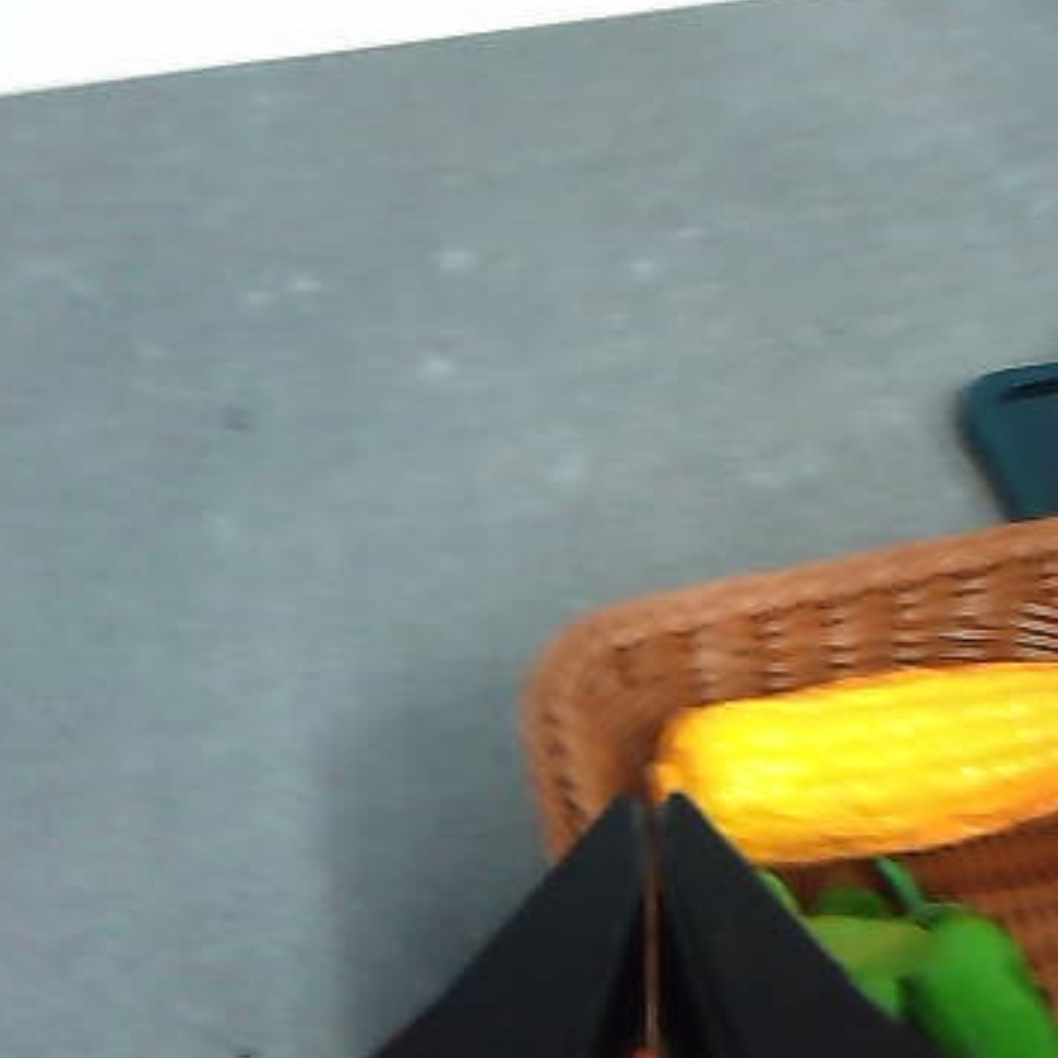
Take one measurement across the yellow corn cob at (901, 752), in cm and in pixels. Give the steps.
True size ≈ 4.5 cm
Endpoints: (887, 672), (918, 847)
Apparent size = √((918 - 887)² + (847 - 672)²) = 178 px
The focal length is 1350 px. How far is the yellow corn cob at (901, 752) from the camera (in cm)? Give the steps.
Depth = focal length · true size / apparent size = 1350 · 4.5 / 178 = 34.1 cm
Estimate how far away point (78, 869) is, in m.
0.385
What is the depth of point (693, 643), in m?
0.371
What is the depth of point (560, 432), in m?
0.515
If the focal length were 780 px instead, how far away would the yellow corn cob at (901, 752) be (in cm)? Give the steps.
Depth = focal length · true size / apparent size = 780 · 4.5 / 178 = 19.7 cm
